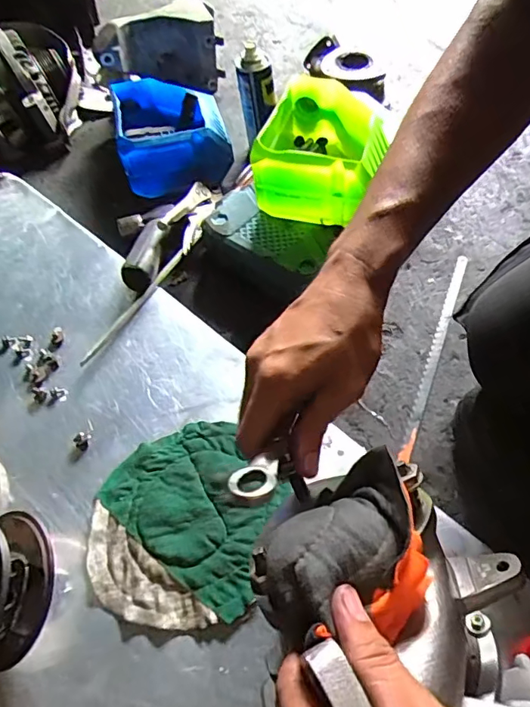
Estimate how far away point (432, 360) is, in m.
0.590
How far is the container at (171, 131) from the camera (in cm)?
76.8
